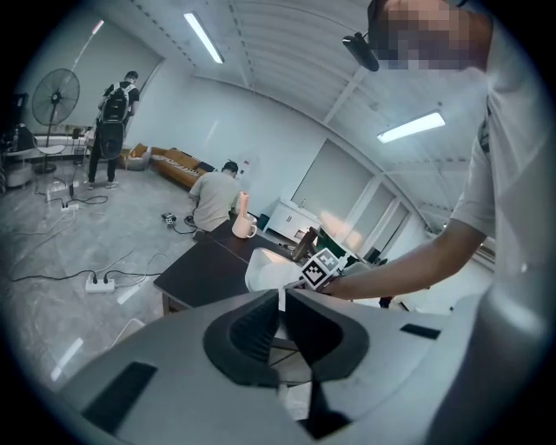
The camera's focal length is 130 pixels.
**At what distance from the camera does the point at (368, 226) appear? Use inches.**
129.2

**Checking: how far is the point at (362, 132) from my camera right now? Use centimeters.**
216.8

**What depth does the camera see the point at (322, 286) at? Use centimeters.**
30.4

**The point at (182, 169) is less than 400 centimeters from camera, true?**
yes

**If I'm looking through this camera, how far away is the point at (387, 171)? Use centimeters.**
256.9

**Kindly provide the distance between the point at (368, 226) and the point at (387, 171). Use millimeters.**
1543

